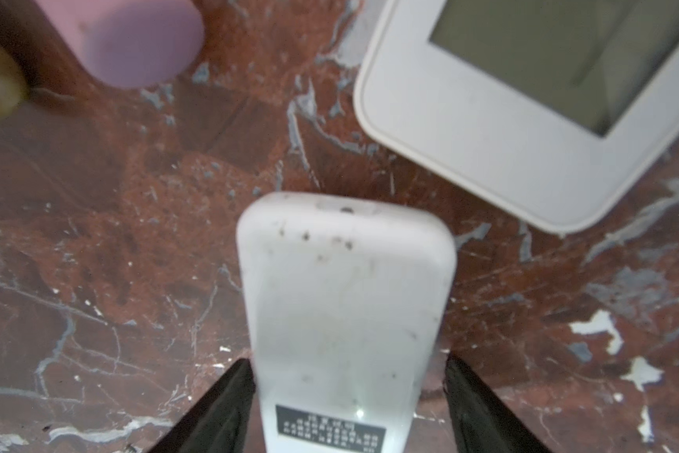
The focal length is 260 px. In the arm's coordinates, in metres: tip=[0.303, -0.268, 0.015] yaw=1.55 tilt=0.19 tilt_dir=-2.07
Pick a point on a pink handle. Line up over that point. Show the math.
Pink handle: pixel (132, 34)
Going straight down, the gripper lands at: (347, 377)
Gap right in the picture ≈ -0.038 m
Gap up in the picture ≈ 0.095 m
Picture right, in the arm's axes = (cos(yaw), sin(yaw)) = (cos(1.55), sin(1.55)) = (0.021, 1.000)
Picture up, in the arm's axes = (-sin(yaw), cos(yaw)) = (-1.000, 0.021)
Move = gap right × picture right + gap up × picture up = -0.038 × (0.021, 1.000) + 0.095 × (-1.000, 0.021) = (-0.096, -0.036) m
New position = tip + move = (0.303, -0.268) + (-0.096, -0.036) = (0.207, -0.304) m
Distance to move = √((-0.096)² + (-0.036)²) = 0.103 m
Lined up to begin with (within 0.02 m)? 0.103 ≥ 0.02, so no
